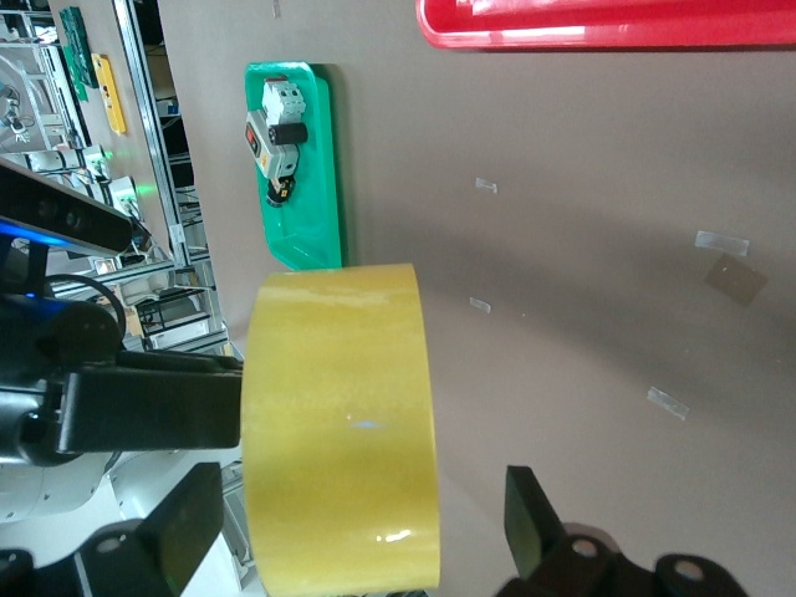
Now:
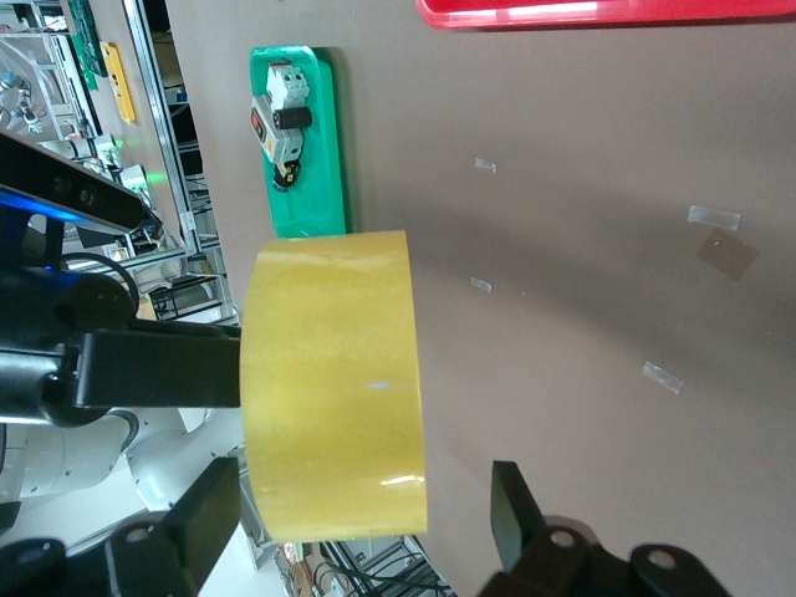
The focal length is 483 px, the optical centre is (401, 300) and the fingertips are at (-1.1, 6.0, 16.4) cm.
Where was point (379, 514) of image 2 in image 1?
[389, 569]
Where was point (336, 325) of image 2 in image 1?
[344, 370]
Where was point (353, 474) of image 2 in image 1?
[361, 531]
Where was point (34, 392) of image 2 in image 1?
[12, 431]
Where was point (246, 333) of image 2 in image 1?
[248, 380]
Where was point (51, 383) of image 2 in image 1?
[31, 422]
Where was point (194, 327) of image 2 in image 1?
[187, 360]
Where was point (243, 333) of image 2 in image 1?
[244, 380]
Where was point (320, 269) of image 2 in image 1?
[325, 308]
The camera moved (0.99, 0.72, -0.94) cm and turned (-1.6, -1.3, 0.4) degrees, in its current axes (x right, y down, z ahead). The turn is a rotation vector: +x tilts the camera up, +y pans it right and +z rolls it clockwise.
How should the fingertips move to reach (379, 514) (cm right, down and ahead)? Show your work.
Match in image 1: (389, 569)
Lens distortion: small
Corrected for the turn = (389, 569) rotated by (1.6, 1.3, -0.4) degrees = (402, 552)
Disparity in y = 552 - 514 = 38 px
Pixels from centre = 552 - 300 = 252 px
Depth = (focal length · move down - pixels from centre · move ahead) / disparity = (483 · 0.72 - 252 · (-0.94)) / 38 = (347.76 - (-236.88)) / 38 = 584.64 / 38 = 15.4 cm
Right of the camera = (x - centre x) · depth / focal length = (379 - 401) · 15.4 / 483 = -0.7 cm
Down from the camera = (y - centre y) · depth / focal length = (514 - 300) · 15.4 / 483 = 6.8 cm
From the fingertips = (right, down, depth) - fingertips = (-0.7, 6.8, 15.4) - (-1.1, 6.0, 16.4) = (0.4, 0.8, -1.0) cm
Would closing now pinch that exact spot? yes
